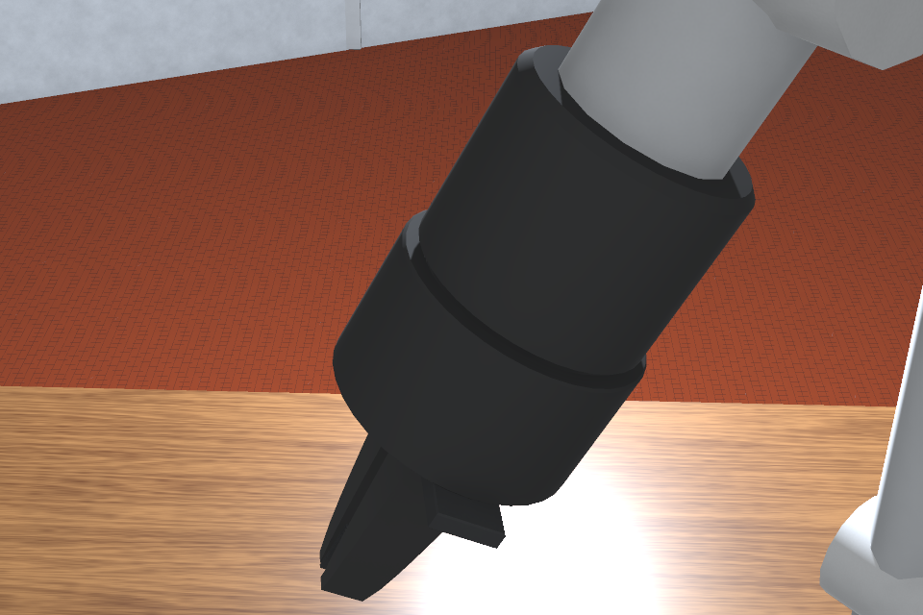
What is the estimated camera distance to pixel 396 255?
375mm

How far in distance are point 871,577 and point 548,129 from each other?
0.525 metres

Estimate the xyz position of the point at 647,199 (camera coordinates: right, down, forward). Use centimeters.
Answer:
(4.5, -2.6, 32.9)

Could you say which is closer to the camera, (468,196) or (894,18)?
(894,18)

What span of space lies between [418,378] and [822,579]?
1.683 feet

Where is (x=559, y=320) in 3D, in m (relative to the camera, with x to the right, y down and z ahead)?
(0.025, 0.003, 0.348)

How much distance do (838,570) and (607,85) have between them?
531 mm

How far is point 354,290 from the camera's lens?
277.3 centimetres

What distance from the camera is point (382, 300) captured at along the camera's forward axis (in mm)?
374

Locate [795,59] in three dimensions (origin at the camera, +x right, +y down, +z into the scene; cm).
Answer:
(8.2, -6.1, 32.9)

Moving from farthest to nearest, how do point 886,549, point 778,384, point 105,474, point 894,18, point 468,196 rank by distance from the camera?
point 778,384 > point 105,474 > point 886,549 > point 468,196 > point 894,18

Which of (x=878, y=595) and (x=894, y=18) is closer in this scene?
(x=894, y=18)

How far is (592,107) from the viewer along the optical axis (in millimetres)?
337

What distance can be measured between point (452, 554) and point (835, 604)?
27.6 centimetres

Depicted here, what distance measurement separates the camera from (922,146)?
337.4 cm

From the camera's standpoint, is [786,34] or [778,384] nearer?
[786,34]

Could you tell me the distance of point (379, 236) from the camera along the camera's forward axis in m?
2.958

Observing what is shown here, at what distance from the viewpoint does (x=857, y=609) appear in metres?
0.788

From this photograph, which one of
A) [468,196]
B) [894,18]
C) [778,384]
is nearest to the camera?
[894,18]

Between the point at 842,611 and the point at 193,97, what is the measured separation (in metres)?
2.888

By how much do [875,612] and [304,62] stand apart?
125.14 inches

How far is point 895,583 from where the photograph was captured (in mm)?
761

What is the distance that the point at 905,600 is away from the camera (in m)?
0.756
